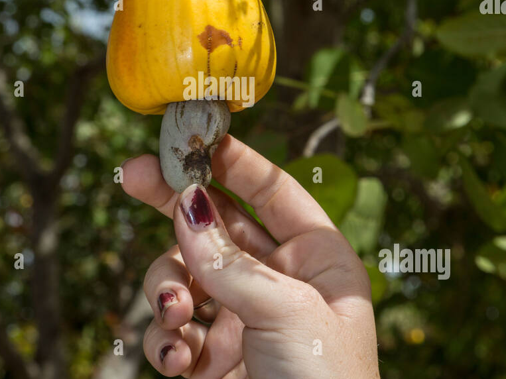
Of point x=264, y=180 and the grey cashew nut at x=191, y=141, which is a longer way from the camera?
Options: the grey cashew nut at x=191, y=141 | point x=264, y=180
point x=264, y=180
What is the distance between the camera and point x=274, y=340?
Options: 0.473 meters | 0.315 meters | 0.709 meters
0.473 meters
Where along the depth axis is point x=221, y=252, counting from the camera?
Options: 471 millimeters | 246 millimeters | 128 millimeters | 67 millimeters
471 millimeters
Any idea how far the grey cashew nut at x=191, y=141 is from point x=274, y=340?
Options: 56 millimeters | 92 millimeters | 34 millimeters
92 millimeters
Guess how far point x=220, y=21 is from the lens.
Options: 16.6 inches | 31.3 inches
16.6 inches
